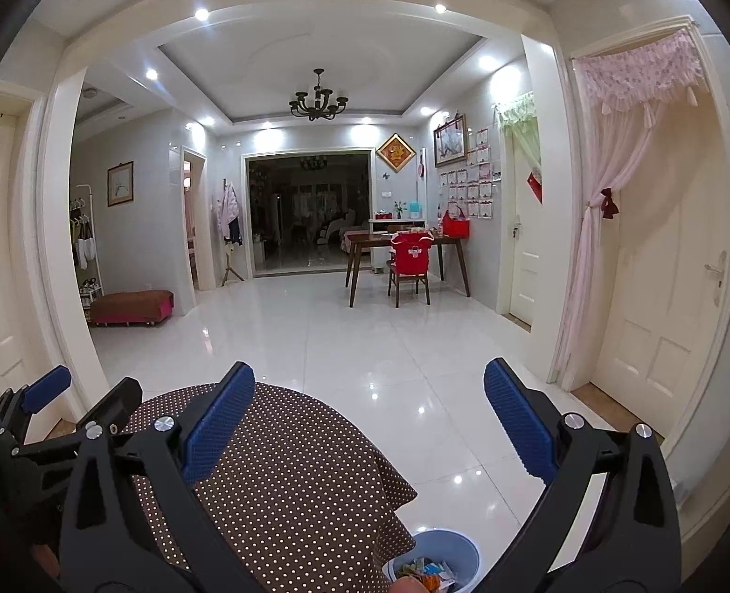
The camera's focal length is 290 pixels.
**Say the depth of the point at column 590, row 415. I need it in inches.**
46.2 inches

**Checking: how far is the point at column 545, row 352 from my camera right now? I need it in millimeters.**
1571 millimeters

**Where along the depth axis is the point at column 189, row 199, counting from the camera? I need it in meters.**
3.548 meters

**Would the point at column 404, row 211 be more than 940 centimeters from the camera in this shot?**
No

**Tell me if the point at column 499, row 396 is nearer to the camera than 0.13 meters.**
Yes

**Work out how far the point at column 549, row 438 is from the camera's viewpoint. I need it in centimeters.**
6.3 centimeters

